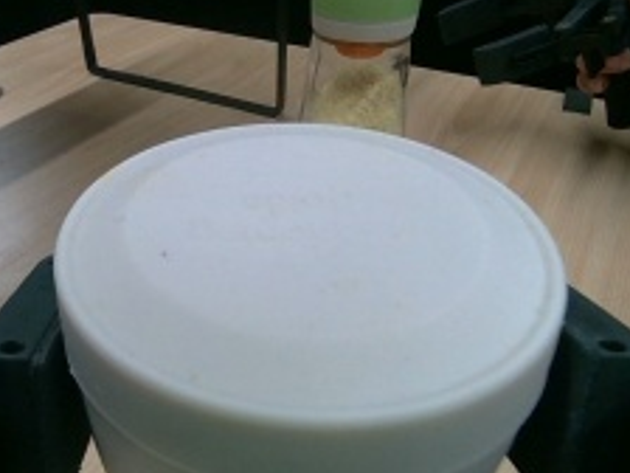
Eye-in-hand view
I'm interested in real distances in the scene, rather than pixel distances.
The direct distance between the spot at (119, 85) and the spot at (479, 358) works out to 47cm.
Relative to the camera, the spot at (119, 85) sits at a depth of 48cm.
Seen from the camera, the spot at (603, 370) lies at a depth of 8cm.
